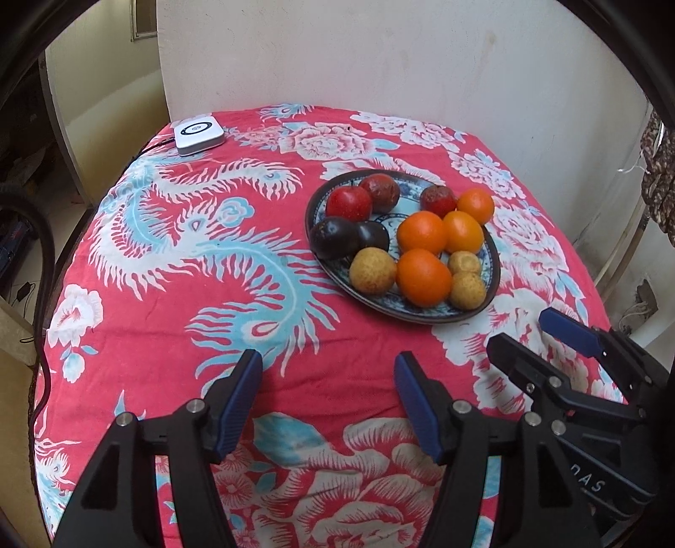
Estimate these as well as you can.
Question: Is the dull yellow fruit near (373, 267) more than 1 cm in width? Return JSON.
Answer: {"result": true}

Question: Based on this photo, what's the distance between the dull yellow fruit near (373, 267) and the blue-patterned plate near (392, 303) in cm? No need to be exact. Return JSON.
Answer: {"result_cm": 3}

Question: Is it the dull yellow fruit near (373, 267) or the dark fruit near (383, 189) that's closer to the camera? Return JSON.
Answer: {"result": "dull yellow fruit"}

